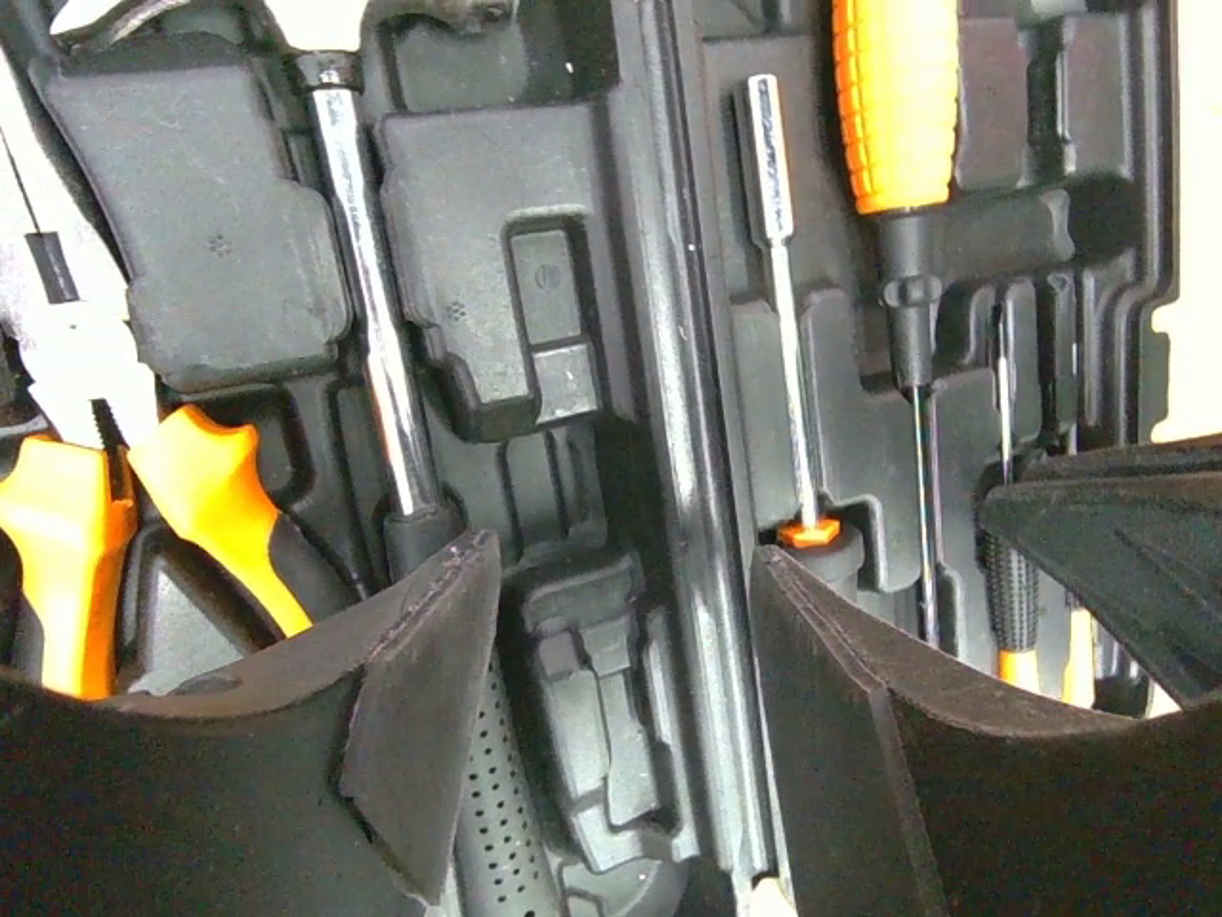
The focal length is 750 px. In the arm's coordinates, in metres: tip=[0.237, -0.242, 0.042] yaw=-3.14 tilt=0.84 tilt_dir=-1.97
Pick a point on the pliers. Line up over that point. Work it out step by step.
Pliers: at (69, 520)
Going straight down, the gripper lands at: (587, 539)
Offset right in the image ≈ -0.092 m
Offset up in the image ≈ 0.011 m
Image right, in the arm's axes = (cos(yaw), sin(yaw)) = (cos(-3.14), sin(-3.14)) = (-1.000, -0.002)
Image up, in the arm's axes = (-sin(yaw), cos(yaw)) = (0.002, -1.000)
Move = offset right × image right + offset up × image up = -0.092 × (-1.000, -0.002) + 0.011 × (0.002, -1.000) = (0.092, -0.011) m
Goal = tip + move = (0.237, -0.242) + (0.092, -0.011) = (0.329, -0.253) m
Length of the move = √(0.092² + (-0.011)²) = 0.093 m
Lined up already (within 0.02 m)? 0.093 ≥ 0.02, so no
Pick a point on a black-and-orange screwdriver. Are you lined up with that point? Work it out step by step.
Black-and-orange screwdriver: at (898, 46)
Going straight down, the gripper lands at: (587, 539)
Offset right in the image ≈ 0.061 m
Offset up in the image ≈ 0.108 m
Image right, in the arm's axes = (cos(yaw), sin(yaw)) = (cos(-3.14), sin(-3.14)) = (-1.000, -0.002)
Image up, in the arm's axes = (-sin(yaw), cos(yaw)) = (0.002, -1.000)
Move = offset right × image right + offset up × image up = 0.061 × (-1.000, -0.002) + 0.108 × (0.002, -1.000) = (-0.061, -0.108) m
Goal = tip + move = (0.237, -0.242) + (-0.061, -0.108) = (0.176, -0.350) m
Length of the move = √((-0.061)² + (-0.108)²) = 0.124 m
Lined up (within 0.02 m)? 0.124 ≥ 0.02, so no
